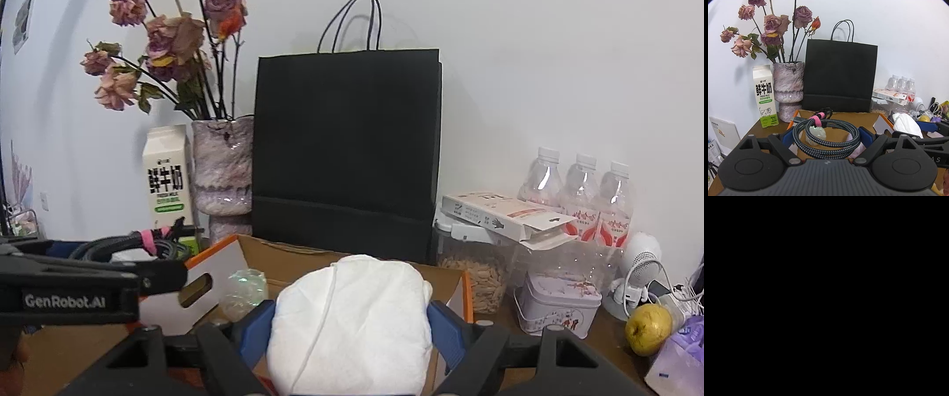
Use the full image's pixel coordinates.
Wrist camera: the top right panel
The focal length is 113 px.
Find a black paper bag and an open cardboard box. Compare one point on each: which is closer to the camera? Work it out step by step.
Black paper bag: at (841, 75), depth ≈ 38.3 cm
Open cardboard box: at (876, 119), depth ≈ 42.7 cm
Compare the depths: 38.3 < 42.7
Closer to the camera: black paper bag
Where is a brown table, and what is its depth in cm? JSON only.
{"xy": [753, 131], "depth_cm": 35.4}
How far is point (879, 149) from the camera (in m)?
0.071
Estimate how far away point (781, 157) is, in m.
0.062
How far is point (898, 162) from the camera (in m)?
0.049
